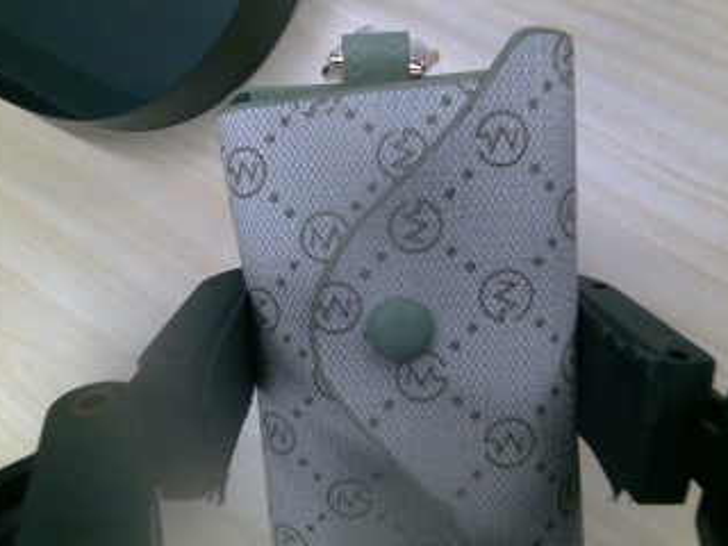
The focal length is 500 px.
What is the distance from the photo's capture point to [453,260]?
76 millimetres

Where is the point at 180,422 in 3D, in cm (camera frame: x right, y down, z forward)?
(-2.5, 2.1, 6.8)

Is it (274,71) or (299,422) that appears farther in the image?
(274,71)

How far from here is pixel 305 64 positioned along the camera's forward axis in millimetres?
181

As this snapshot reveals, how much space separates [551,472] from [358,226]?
5.1 centimetres

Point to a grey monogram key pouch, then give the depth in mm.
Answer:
(410, 317), 77 mm

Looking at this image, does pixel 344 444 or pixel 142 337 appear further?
pixel 142 337

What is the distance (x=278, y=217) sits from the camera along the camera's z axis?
0.078m

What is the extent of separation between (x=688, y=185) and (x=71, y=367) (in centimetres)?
25.4

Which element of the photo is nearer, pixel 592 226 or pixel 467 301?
pixel 467 301

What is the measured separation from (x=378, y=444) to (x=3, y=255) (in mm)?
220

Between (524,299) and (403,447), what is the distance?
1.22 inches

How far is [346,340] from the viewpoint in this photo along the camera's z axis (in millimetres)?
79

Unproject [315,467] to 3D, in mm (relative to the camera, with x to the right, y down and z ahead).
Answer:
(-8, 33, 85)

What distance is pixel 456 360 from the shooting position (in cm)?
7.9

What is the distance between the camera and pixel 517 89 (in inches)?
2.79

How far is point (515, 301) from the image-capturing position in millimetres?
77

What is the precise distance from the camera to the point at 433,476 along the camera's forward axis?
8.2 centimetres
